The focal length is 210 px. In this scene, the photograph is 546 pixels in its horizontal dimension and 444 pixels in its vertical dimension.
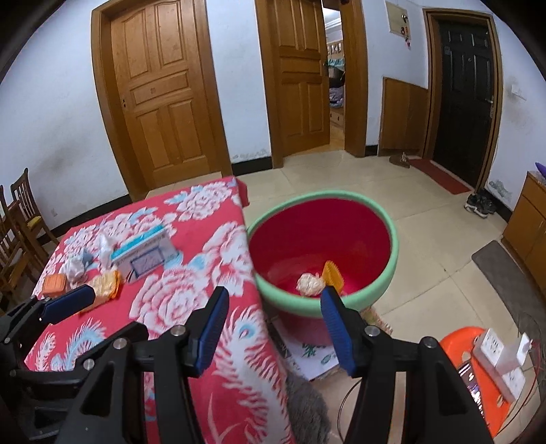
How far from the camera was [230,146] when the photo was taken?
5.101ft

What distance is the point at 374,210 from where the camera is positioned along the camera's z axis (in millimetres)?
320

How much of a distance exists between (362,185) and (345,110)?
101.4 centimetres

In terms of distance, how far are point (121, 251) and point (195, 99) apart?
1700 millimetres

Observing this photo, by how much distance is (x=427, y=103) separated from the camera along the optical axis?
1.488 metres

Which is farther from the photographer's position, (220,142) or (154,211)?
(220,142)

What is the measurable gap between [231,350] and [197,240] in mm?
179

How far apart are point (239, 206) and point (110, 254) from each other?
24.1 centimetres

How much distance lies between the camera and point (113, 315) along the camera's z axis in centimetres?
20.0

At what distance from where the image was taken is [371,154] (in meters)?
1.919

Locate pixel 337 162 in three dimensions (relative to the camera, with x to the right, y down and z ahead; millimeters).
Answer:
(593, -703, 1812)

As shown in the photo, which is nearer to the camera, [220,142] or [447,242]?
[447,242]

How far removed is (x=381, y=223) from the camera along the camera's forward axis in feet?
1.011

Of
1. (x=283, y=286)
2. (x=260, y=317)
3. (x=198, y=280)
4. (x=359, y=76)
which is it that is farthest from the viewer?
(x=359, y=76)

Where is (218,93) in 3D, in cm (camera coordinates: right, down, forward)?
(-40.9, -106.9, 124.8)

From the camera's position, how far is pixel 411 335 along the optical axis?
0.608m

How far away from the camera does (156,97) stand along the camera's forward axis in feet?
4.124

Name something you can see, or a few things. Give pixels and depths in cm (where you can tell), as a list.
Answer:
- power strip [491, 355]
- crumpled white wad [309, 283]: 48.7 cm
- yellow snack pack [105, 285]: 21.9 cm
- red flowered cloth [177, 283]: 23.8 cm
- blue-white box [145, 256]: 24.1 cm
- orange box [55, 285]
